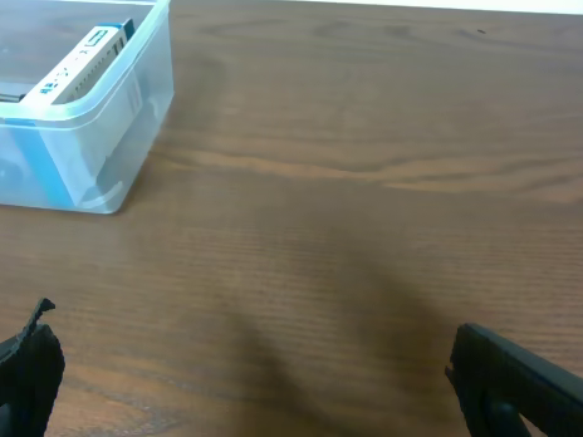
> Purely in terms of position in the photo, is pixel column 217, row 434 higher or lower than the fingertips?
lower
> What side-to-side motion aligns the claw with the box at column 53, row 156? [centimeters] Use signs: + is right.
-12.3
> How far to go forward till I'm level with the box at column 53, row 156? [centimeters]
16.6
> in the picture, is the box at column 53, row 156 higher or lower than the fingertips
higher
